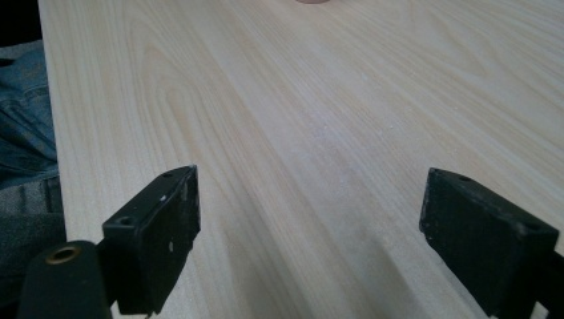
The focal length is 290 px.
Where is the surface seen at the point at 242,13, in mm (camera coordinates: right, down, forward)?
(-29, -111, 218)

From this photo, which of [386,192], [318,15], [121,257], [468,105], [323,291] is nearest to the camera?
[121,257]

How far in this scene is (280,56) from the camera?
193 mm

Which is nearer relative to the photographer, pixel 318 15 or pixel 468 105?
pixel 468 105

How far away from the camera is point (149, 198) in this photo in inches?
2.91

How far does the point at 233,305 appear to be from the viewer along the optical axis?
0.121m

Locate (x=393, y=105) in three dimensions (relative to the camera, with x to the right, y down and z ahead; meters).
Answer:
(0.065, -0.032, 0.167)

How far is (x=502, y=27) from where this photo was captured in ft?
0.636

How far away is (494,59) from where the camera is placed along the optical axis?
0.590 ft

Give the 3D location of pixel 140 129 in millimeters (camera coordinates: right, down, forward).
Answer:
(-83, -18, 170)

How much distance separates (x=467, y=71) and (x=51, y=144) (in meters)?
0.458

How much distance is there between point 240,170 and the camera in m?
0.152

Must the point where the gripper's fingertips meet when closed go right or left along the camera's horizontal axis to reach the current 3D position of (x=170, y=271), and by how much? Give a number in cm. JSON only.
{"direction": "left", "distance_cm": 3.9}

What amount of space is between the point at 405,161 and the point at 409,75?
0.205 feet

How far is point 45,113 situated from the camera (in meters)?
0.368

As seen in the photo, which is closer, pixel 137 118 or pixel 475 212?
pixel 475 212

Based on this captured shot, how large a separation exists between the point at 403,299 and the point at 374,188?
0.050 m

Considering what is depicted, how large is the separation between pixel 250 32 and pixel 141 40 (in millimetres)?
81

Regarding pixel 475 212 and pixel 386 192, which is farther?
pixel 386 192

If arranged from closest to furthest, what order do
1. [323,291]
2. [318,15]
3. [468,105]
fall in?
1. [323,291]
2. [468,105]
3. [318,15]

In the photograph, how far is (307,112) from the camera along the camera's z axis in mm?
168

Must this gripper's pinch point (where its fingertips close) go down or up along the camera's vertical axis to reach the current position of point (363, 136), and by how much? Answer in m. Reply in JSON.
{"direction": "up", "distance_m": 0.021}

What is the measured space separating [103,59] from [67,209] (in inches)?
4.51

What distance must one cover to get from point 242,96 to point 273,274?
0.105m

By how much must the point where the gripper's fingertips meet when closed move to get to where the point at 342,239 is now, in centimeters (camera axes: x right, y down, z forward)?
(1.9, 2.8, 1.9)

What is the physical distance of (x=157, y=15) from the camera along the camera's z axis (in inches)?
8.90

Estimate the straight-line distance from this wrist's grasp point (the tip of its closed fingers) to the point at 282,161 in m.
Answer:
0.042
